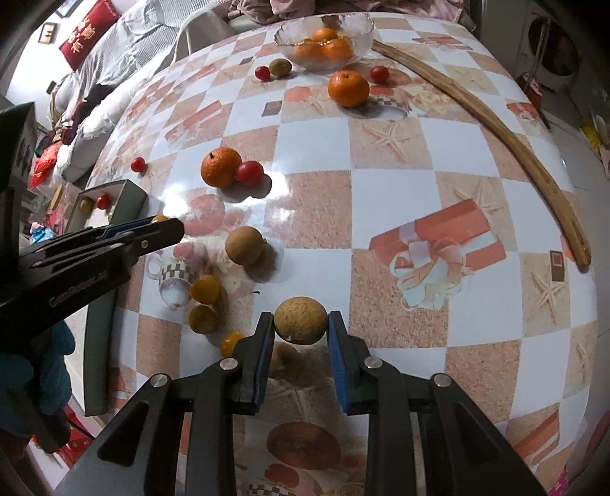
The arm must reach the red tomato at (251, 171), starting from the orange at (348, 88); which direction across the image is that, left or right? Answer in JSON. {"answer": "left"}
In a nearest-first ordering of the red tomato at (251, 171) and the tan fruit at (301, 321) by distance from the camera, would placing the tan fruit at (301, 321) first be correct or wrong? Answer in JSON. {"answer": "correct"}
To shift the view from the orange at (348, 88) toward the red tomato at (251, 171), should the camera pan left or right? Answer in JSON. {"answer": "left"}
